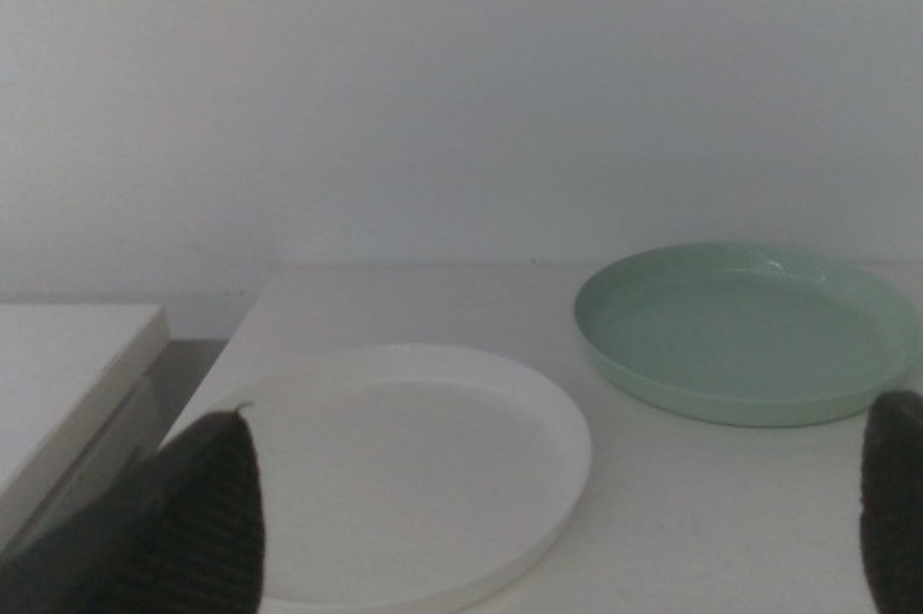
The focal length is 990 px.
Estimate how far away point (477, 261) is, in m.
0.684
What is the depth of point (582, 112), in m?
0.637
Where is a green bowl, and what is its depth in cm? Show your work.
Location: (749, 335)
Edges: (582, 335), (921, 335)
Size in the image = 921 - 582 = 339 px
Physical size ≈ 19.0 cm
Distance = focal length * physical size / size in the image = 990 * 19.0 / 339 = 55.5 cm
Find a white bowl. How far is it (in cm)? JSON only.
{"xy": [396, 470], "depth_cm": 47.0}
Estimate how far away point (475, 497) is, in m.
0.450
